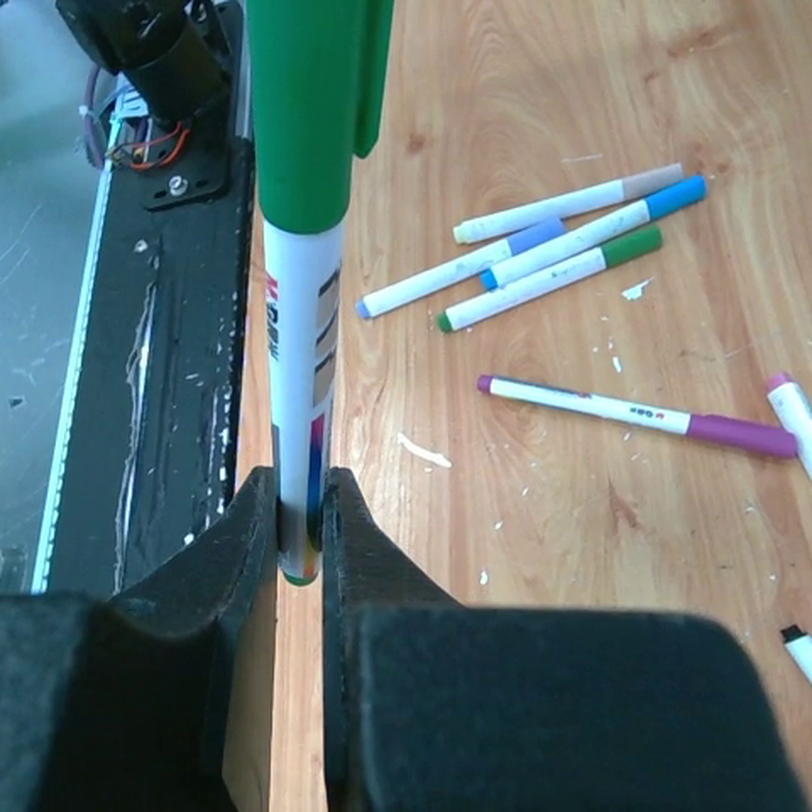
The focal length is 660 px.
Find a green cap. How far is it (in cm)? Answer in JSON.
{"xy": [640, 241], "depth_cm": 33.9}
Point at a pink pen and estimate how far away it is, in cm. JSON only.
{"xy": [757, 438], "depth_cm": 28.5}
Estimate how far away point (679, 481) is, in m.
0.300
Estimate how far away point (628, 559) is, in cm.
29.5
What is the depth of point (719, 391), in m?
0.308
